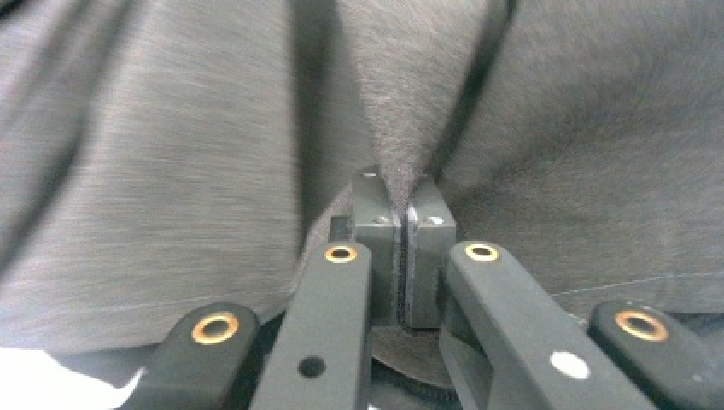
Input: From the camera, how far is the surface at x=326, y=369? No need to be exact.
Output: 2 in
Input: distance from camera to the surface at x=190, y=289? No need to be exact.
Output: 5 in
Input: Give me the direct distance from the surface at x=653, y=166 to the surface at x=255, y=163. No need to be exact.
Output: 6 in
Input: Is the surface at x=245, y=262 out past 2.1 in from the camera?
Output: yes
